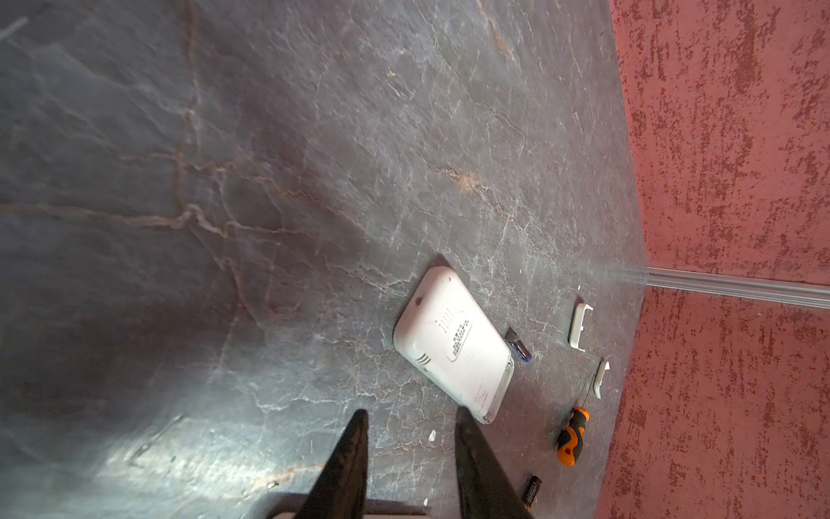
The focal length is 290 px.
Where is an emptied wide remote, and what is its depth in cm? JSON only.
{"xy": [445, 336], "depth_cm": 17.1}
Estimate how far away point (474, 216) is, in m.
0.21
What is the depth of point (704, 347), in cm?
66.1
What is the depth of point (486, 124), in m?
0.21
